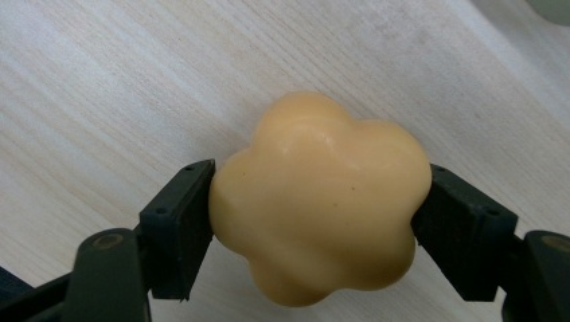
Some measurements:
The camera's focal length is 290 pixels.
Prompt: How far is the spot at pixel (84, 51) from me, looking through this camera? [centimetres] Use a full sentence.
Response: Along the camera's viewing axis, the spot at pixel (84, 51) is 10.6 cm out.

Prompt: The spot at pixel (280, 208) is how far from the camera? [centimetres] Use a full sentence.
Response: Along the camera's viewing axis, the spot at pixel (280, 208) is 7.4 cm out.

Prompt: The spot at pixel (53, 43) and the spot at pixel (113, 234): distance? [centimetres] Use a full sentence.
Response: The distance of the spot at pixel (53, 43) from the spot at pixel (113, 234) is about 8.5 cm.

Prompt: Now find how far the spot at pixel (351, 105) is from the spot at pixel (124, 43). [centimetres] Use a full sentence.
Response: The actual distance between the spot at pixel (124, 43) and the spot at pixel (351, 105) is close to 8.6 cm.

